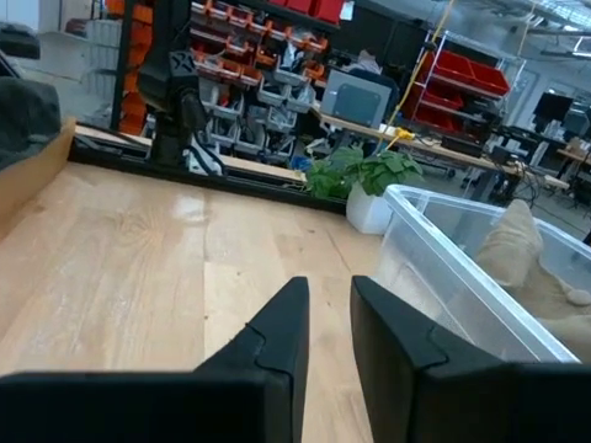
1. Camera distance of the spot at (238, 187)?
Maybe 24.7 inches.
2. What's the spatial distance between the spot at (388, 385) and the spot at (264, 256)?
It comes to 16.3 inches.
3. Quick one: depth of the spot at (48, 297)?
It's about 12.4 inches away.
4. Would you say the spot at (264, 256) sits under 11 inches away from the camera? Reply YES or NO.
NO
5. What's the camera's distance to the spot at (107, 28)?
Roughly 93.2 inches from the viewpoint.
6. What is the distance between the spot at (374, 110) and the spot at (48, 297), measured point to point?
Roughly 82.3 inches in a straight line.
